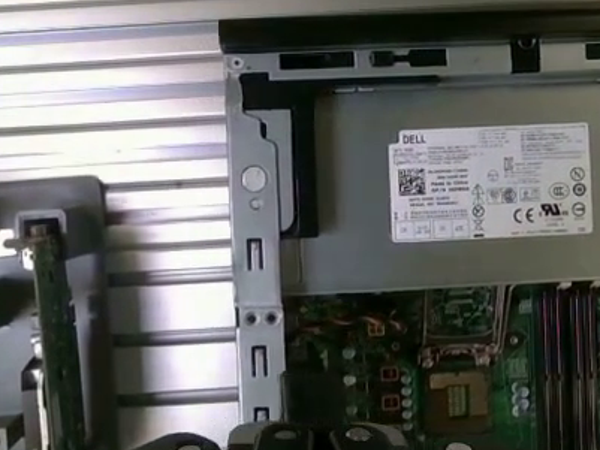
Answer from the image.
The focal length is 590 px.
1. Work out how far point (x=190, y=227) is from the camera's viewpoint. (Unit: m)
The camera is 0.374 metres from point (x=190, y=227).
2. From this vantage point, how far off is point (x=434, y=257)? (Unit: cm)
The depth is 22.8 centimetres.
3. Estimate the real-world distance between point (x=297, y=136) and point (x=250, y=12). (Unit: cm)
Estimated: 19.3 centimetres.
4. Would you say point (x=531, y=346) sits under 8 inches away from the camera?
Nope.
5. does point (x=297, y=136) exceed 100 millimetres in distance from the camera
Yep.
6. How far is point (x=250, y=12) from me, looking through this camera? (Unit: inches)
The depth is 14.5 inches.
